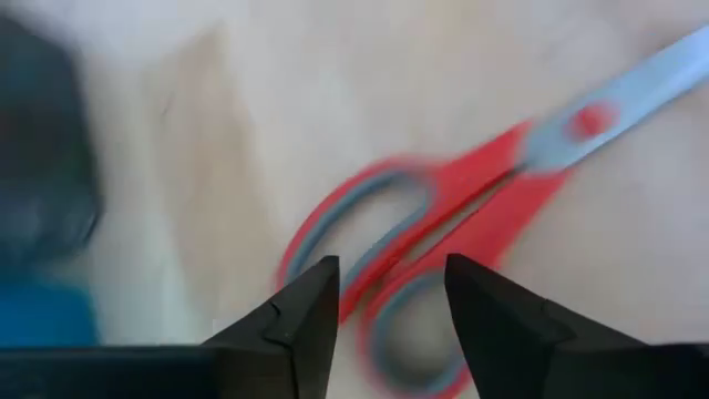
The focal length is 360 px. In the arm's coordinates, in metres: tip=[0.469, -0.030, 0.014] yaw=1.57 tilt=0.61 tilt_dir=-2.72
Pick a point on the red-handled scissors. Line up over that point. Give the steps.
Red-handled scissors: at (533, 154)
Where the gripper would land: (398, 267)
Error right in the picture: about 0.046 m
Error up in the picture: about 0.036 m
Picture right, in the arm's axes = (cos(yaw), sin(yaw)) = (cos(1.57), sin(1.57)) = (0.001, 1.000)
Picture up, in the arm's axes = (-sin(yaw), cos(yaw)) = (-1.000, 0.001)
Move = error right * picture right + error up * picture up = 0.046 * (0.001, 1.000) + 0.036 * (-1.000, 0.001) = (-0.036, 0.046) m
New position = tip + move = (0.469, -0.030) + (-0.036, 0.046) = (0.433, 0.016) m
Length of the move = sqrt((-0.036)^2 + 0.046^2) = 0.058 m
Already lined up (within 0.02 m)? 0.058 >= 0.02, so no
